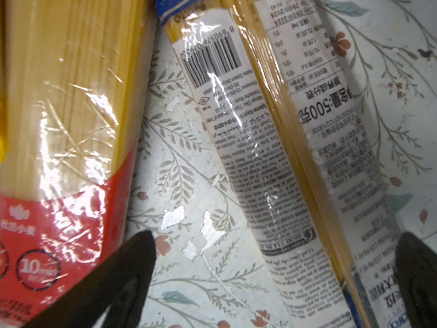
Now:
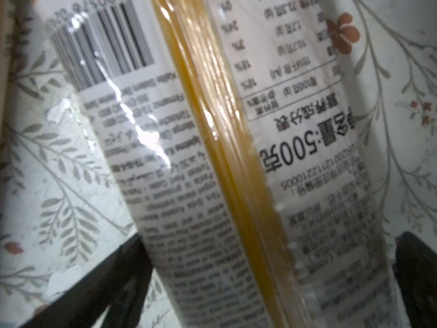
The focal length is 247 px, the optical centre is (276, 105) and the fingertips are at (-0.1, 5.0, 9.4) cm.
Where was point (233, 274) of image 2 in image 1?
[288, 185]
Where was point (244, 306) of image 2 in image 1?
[295, 206]
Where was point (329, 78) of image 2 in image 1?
[334, 68]
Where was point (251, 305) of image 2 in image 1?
[299, 206]
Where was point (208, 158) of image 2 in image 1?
[270, 116]
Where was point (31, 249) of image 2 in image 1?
[153, 196]
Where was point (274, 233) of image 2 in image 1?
[309, 160]
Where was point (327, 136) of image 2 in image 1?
[336, 102]
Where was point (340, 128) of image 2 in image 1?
[343, 97]
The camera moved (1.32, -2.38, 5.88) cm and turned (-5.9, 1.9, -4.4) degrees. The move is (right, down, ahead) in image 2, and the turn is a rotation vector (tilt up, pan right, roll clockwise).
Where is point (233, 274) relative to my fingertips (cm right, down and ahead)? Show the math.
Same point in image 1: (288, 185)
Lens distortion: small
With the camera's turn undone = (288, 185) rotated by (5.9, -1.9, 4.4) degrees = (275, 158)
Shift in y = 158 − 274 = -116 px
Pixels from centre = 158 − 105 = 53 px
Depth = (focal length × move down − pixels from centre × move ahead) / shift = (247 × (-2.38) − 53 × 5.88) / (-116) = (-587.86 − 311.64) / (-116) = -899.5 / (-116) = 7.8 cm
Right of the camera ≈ -1.3 cm
Down from the camera ≈ 5.0 cm
Offset = (right, down, depth) − fingertips = (-1.3, 5.0, 7.8) − (-0.1, 5.0, 9.4) = (-1.2, 0.0, -1.6) cm
Would the fingertips close on that exact spot? yes
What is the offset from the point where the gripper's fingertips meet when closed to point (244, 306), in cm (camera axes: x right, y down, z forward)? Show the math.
Same point in image 1: (295, 206)
Lens distortion: small
With the camera's turn undone = (295, 206) rotated by (5.9, -1.9, 4.4) degrees = (280, 178)
Shift in y = 178 − 306 = -128 px
Pixels from centre = 178 − 105 = 73 px
Depth = (focal length × move down − pixels from centre × move ahead) / shift = (247 × (-2.38) − 73 × 5.88) / (-128) = (-587.86 − 429.24) / (-128) = -1017.1 / (-128) = 7.9 cm
Right of the camera ≈ -1.0 cm
Down from the camera ≈ 6.0 cm
Offset = (right, down, depth) − fingertips = (-1.0, 6.0, 7.9) − (-0.1, 5.0, 9.4) = (-0.9, 1.0, -1.5) cm
Would the fingertips close on that exact spot? yes
